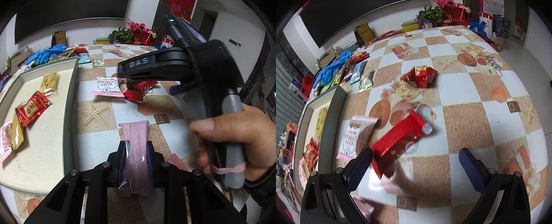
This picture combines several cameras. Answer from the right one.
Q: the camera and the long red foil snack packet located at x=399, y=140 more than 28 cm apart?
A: no
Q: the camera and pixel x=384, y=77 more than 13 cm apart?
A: yes
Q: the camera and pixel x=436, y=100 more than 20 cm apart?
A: no
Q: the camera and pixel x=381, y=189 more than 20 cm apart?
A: no
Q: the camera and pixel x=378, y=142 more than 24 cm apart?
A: no
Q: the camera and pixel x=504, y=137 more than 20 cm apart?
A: no
